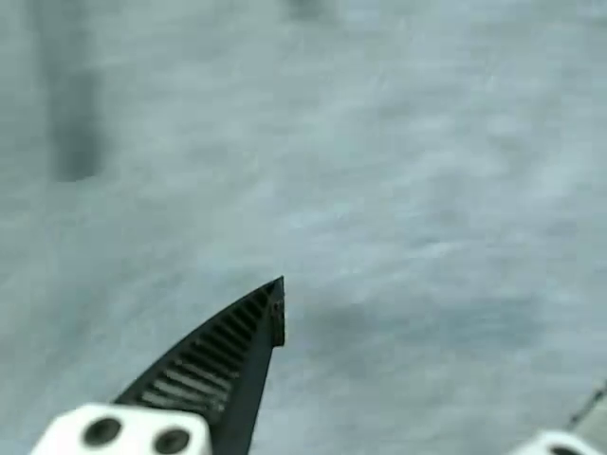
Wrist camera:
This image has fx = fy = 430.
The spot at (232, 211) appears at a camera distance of 0.127 metres.
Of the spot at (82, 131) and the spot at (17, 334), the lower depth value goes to the spot at (82, 131).
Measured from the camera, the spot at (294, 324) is 0.136 metres away.
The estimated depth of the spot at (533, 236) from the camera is 0.114 metres.
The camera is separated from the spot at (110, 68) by 0.118 metres.
